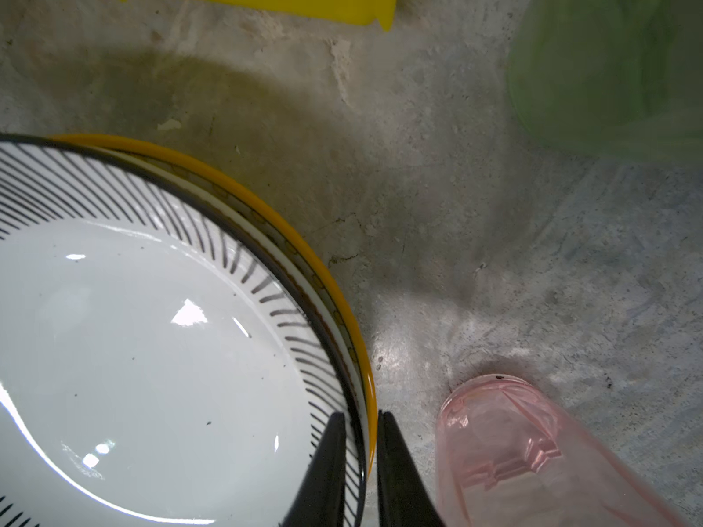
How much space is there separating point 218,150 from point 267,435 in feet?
0.392

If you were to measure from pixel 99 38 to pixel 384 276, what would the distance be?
0.511ft

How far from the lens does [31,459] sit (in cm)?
13.8

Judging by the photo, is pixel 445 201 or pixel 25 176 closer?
pixel 25 176

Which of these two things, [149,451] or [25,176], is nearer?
[25,176]

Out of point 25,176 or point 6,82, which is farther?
point 6,82

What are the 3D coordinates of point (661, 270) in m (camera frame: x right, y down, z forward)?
(0.143, 0.003, 0.132)

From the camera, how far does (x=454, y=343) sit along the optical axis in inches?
5.80

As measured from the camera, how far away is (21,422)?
5.33 inches

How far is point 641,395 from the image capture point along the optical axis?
0.481 feet

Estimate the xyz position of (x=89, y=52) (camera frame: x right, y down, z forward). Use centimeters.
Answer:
(-11.2, -8.5, 12.9)

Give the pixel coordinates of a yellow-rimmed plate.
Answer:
[337, 292]

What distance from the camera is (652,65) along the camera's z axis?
111 millimetres

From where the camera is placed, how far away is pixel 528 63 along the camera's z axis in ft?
0.382

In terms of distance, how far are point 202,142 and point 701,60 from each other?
19.8 cm

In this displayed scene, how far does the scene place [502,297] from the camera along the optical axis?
5.52 inches

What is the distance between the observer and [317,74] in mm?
124

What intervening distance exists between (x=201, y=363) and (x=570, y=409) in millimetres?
178
